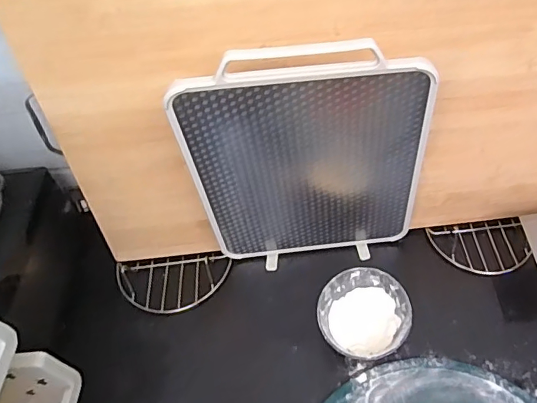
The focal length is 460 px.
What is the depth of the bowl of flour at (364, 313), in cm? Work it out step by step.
Opposite edges: (316, 315), (412, 315)
Real size ≈ 13.2 cm
Size in pixels = 412 - 316 = 96 px
Distance from the camera = focal length × real size / size in pixels = 460 × 13.2 / 96 = 63.2 cm
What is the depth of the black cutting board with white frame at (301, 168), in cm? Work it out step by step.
Opposite edges: (164, 105), (435, 105)
Real size ≈ 34.3 cm
Size in pixels = 435 - 164 = 271 px
Distance from the camera = focal length × real size / size in pixels = 460 × 34.3 / 271 = 58.2 cm
